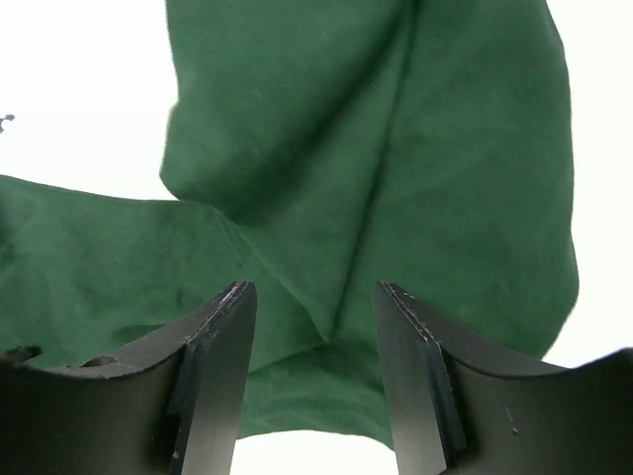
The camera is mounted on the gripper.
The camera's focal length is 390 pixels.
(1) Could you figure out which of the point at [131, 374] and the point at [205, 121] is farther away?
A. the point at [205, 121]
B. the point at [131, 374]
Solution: A
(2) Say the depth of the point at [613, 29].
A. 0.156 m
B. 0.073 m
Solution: A
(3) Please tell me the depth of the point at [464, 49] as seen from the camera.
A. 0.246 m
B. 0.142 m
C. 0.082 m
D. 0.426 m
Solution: B
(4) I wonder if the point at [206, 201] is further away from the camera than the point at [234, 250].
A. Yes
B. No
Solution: B
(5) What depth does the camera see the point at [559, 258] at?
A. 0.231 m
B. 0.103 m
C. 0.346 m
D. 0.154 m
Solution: D
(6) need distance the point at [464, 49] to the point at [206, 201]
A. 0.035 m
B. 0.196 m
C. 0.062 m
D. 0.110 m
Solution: D
